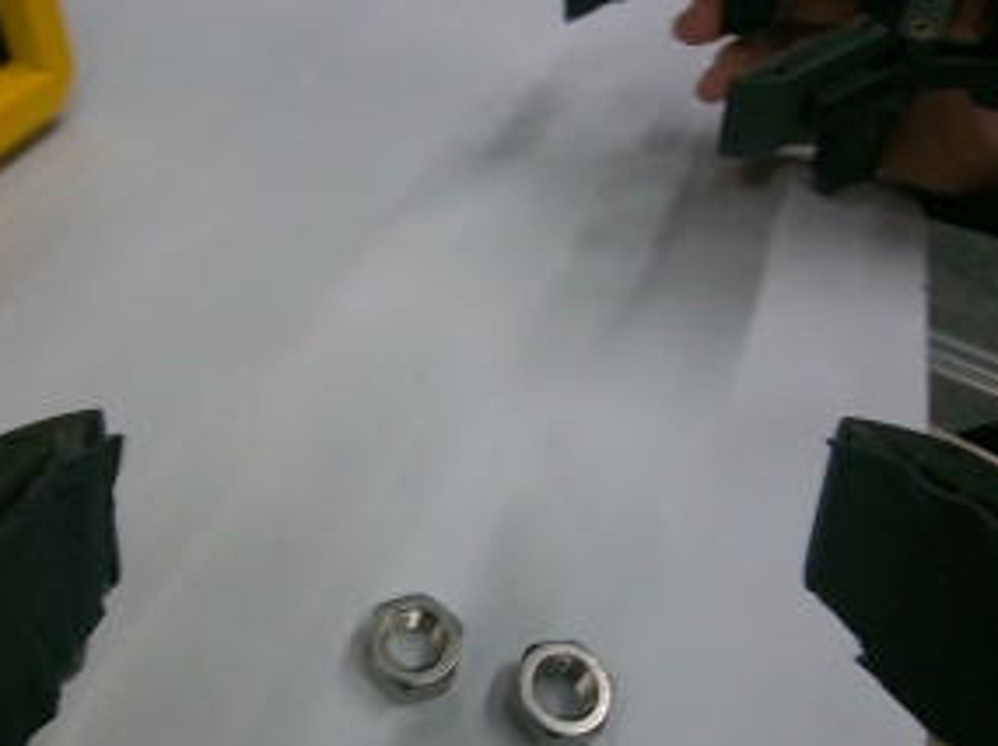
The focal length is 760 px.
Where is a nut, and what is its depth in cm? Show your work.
Location: (414, 635)
Endpoints: (413, 597), (413, 698)
Size in pixels = 698 - 597 = 101 px
Real size ≈ 2.2 cm
Distance = focal length · real size / size in pixels = 760 · 2.2 / 101 = 16.6 cm
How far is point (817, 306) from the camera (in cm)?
26.5
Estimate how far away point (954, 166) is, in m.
0.28
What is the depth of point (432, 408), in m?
0.22
